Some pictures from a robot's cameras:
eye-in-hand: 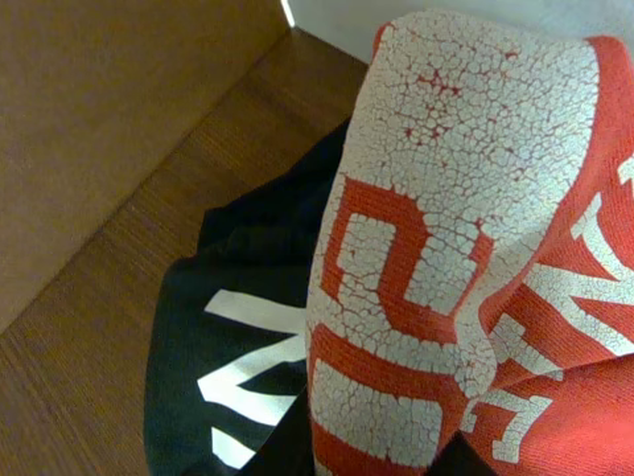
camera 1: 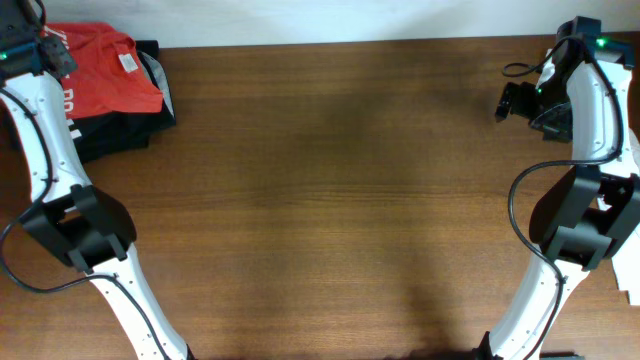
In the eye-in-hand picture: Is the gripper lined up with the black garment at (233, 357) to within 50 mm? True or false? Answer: false
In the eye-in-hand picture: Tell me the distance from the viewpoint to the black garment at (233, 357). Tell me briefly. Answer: Somewhere near 214 mm.
